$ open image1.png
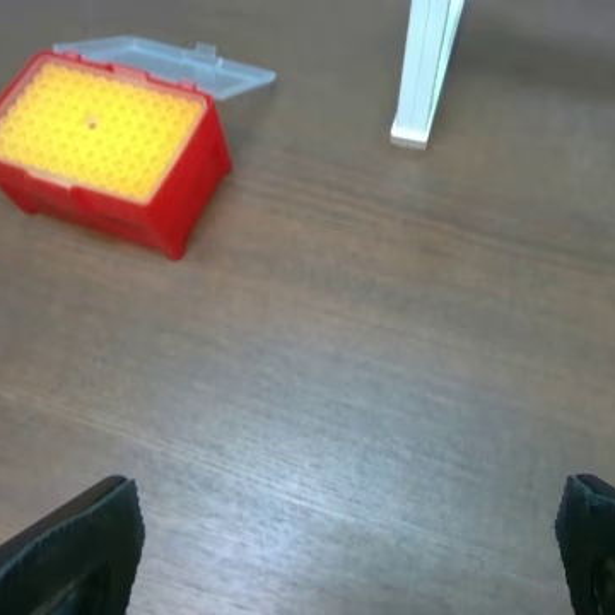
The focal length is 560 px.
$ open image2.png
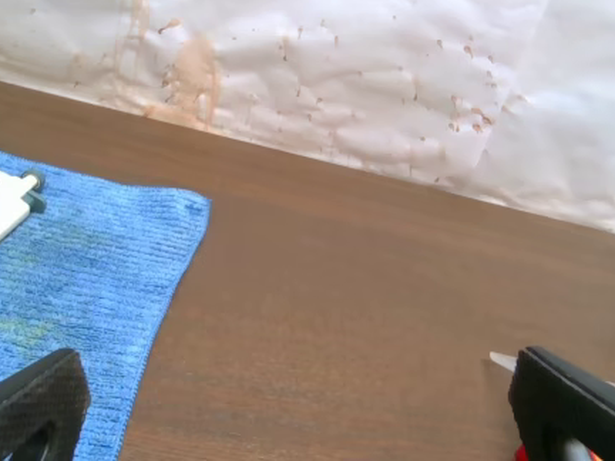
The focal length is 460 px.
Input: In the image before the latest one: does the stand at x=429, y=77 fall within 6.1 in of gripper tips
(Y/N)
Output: N
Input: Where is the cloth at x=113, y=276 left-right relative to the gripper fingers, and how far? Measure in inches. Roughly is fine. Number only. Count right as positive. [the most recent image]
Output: -6
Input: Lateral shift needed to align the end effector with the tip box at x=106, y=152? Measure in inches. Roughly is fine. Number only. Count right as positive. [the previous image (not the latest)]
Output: -6
